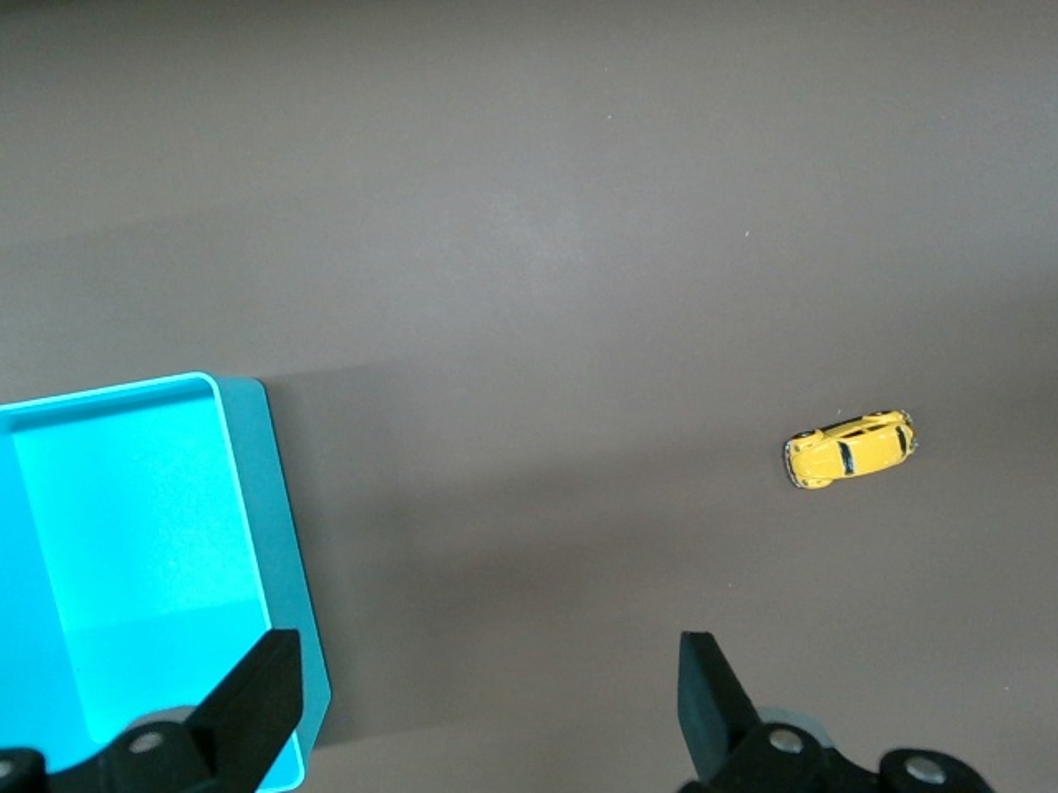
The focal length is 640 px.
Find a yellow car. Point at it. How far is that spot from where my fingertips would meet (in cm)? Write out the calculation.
Where the fingertips would meet: at (493, 645), depth ~ 16.4 cm
Yellow car: at (876, 441), depth ~ 52.9 cm
Forward = object depth - fingertip depth = 52.9 - 16.4 = 36.5 cm
Right of the fingertips ~ 29.5 cm
Down from the fingertips ~ -3.0 cm
Total distance = sqrt(forward**2 + right**2 + down**2) = sqrt(36.5**2 + 29.5**2 + (-3.0)**2) = 47.0 cm
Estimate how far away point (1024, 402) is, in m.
0.560
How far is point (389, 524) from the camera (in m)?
0.559
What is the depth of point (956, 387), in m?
0.558
